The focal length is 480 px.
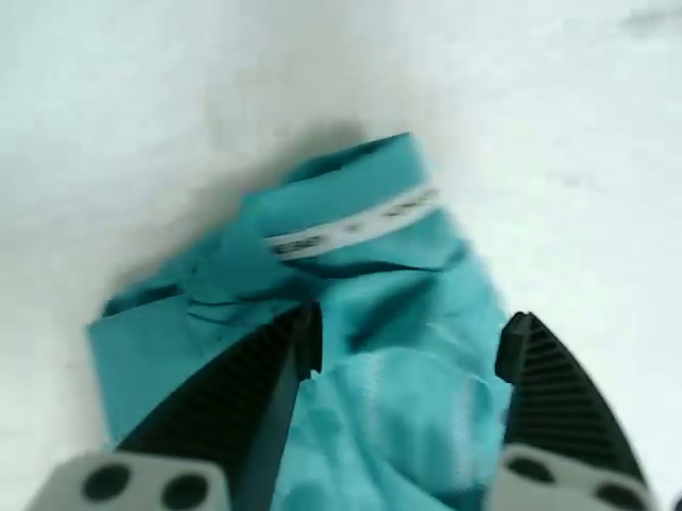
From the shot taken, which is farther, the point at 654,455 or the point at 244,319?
the point at 654,455

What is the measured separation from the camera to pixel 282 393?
0.107 m

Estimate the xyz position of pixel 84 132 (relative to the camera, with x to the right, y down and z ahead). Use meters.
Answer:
(-0.093, -0.043, 0.169)

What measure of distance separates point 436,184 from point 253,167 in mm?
71

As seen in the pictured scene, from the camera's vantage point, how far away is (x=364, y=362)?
17.1 cm

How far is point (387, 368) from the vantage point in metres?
0.173

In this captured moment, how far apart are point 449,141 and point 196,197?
0.099 meters

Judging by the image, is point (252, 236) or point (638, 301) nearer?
point (252, 236)

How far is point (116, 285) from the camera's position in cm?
16.9

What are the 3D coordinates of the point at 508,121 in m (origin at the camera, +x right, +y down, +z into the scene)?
(0.064, -0.054, 0.195)

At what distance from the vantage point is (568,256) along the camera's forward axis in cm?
19.8

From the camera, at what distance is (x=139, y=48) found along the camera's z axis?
0.567 ft

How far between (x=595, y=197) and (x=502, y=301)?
6.0 cm

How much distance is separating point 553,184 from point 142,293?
0.163 meters

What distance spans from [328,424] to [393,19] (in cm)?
15.5

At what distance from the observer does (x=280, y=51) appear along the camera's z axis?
0.593 feet

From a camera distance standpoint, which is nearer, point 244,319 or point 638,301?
point 244,319

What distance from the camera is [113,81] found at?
0.171 meters

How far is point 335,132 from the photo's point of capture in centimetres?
18.3

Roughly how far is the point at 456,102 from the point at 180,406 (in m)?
0.153

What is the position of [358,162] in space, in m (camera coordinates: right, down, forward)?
(0.003, -0.032, 0.164)
